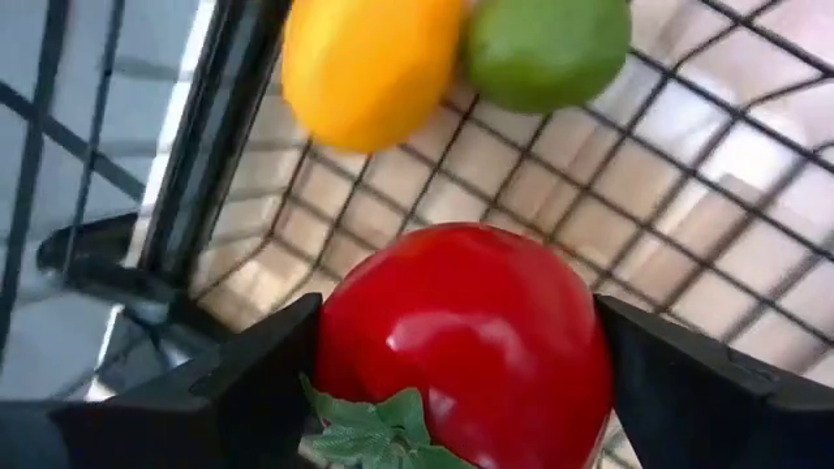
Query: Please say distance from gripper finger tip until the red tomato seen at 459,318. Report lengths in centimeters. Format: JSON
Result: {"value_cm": 3.2}
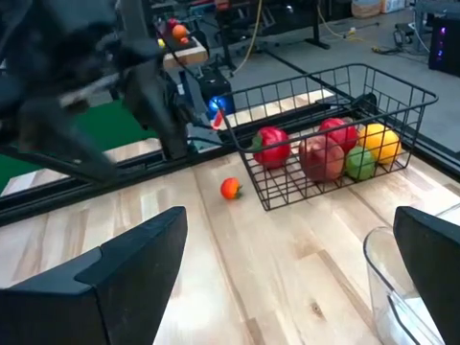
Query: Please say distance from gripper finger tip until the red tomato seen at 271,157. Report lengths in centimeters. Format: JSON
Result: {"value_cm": 41.6}
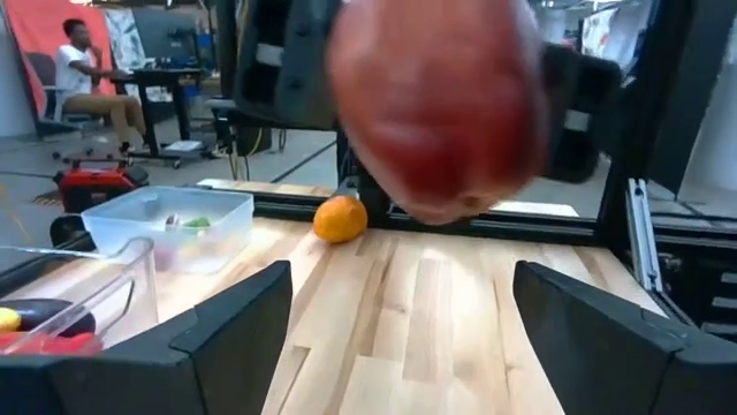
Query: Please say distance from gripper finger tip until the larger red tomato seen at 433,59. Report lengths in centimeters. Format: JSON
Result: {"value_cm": 5.9}
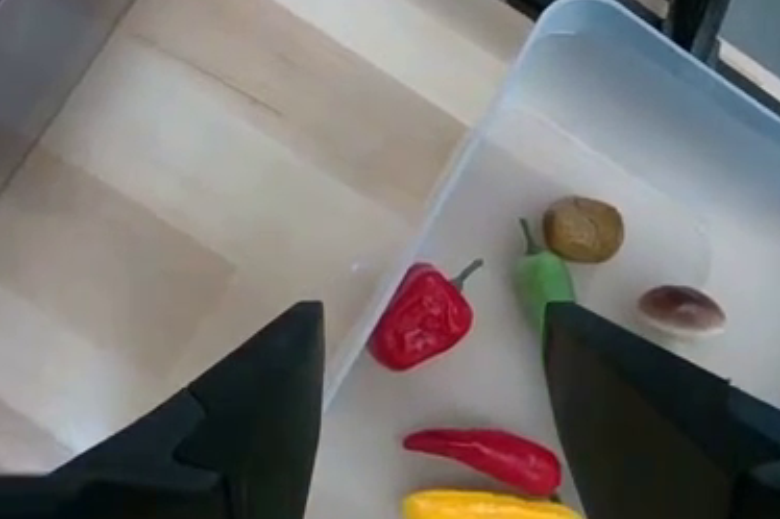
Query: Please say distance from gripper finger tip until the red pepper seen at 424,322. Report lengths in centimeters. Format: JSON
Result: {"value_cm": 10.8}
